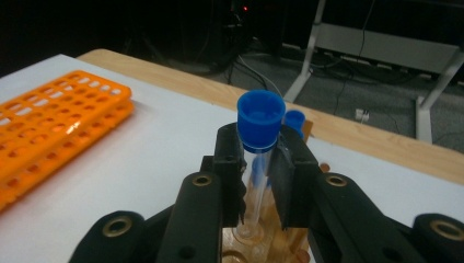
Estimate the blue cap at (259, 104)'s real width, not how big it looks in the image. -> approximately 0.012 m
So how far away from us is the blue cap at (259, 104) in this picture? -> approximately 0.072 m
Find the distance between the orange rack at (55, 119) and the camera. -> approximately 0.297 m
